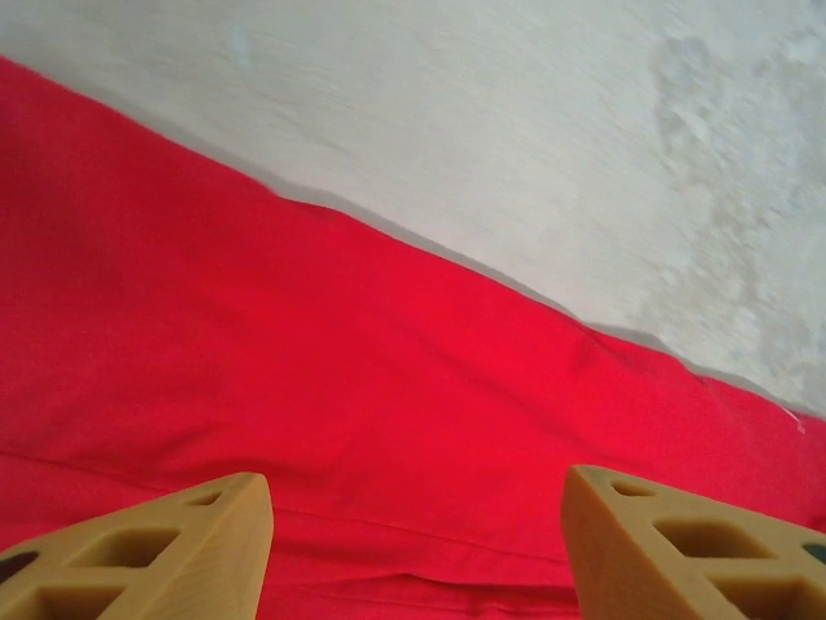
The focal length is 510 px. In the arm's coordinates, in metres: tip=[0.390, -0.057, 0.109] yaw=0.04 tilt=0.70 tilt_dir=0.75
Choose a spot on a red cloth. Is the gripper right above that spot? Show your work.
Red cloth: at (204, 326)
Spot straight below the gripper: (269, 402)
Error right in the picture ~ -0.020 m
Error up in the picture ~ 0.026 m
Picture right, in the arm's axes = (cos(yaw), sin(yaw)) = (cos(0.04), sin(0.04)) = (0.999, 0.040)
Picture up, in the arm's axes = (-sin(yaw), cos(yaw)) = (-0.040, 0.999)
Move = error right * picture right + error up * picture up = -0.020 * (0.999, 0.040) + 0.026 * (-0.040, 0.999) = (-0.021, 0.025) m
Goal = tip + move = (0.390, -0.057) + (-0.021, 0.025) = (0.369, -0.032) m
Length of the move = sqrt((-0.021)**2 + 0.025**2) = 0.033 m
Lined up (within 0.02 m)? 0.033 >= 0.02, so no
